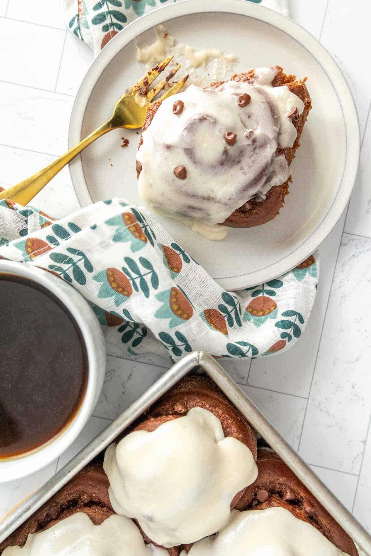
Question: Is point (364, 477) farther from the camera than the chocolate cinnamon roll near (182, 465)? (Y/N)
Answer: Y.

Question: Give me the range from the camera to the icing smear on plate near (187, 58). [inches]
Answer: 18.8 inches.

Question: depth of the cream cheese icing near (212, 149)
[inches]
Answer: 17.1 inches.

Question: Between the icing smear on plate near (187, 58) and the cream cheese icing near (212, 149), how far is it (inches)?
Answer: 3.1 inches.

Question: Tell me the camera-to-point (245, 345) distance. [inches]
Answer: 18.1 inches.

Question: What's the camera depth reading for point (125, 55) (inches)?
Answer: 18.6 inches.

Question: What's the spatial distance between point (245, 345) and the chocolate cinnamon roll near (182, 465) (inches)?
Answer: 3.5 inches.

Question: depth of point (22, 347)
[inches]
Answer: 16.7 inches.

